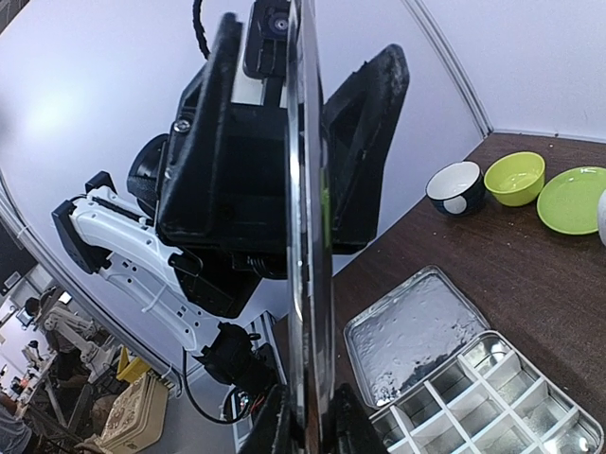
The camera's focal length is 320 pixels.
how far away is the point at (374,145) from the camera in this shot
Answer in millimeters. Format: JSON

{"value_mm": 95}

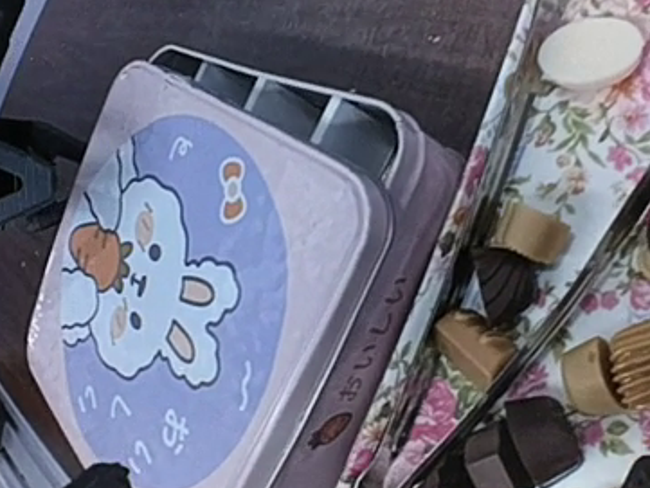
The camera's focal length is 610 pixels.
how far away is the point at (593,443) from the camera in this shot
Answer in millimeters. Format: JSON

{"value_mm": 185}

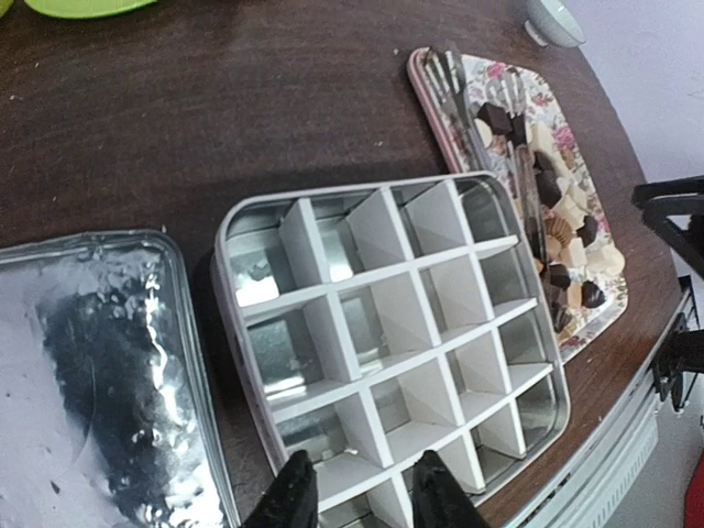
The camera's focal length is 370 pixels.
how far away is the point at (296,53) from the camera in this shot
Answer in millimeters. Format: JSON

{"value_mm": 246}

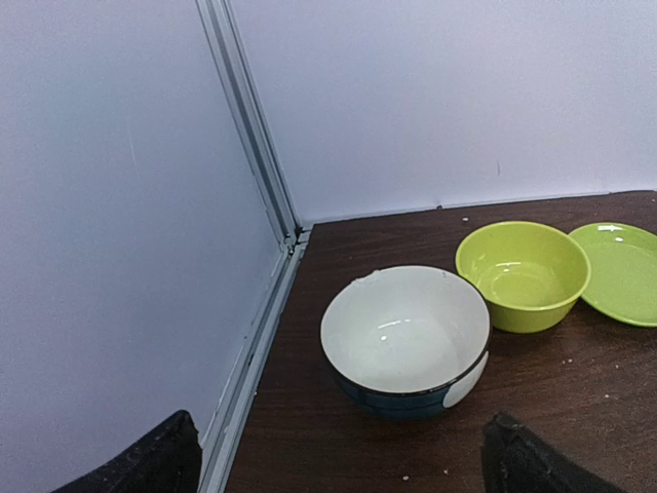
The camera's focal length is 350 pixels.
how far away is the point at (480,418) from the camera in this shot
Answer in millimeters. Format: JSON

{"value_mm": 206}

